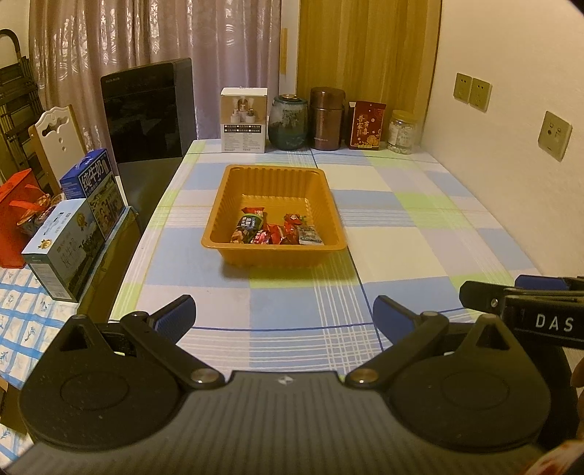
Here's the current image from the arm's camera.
Question: Not the length, the width: how wide is the orange plastic tray seen at <284, 190>, in centimetres? Number only.
Answer: 21.4

Question: Tell me how far it is between the white box seen at <244, 106> and the black appliance seen at <149, 103>. (Unit: centimetres) Number only.
Answer: 41.4

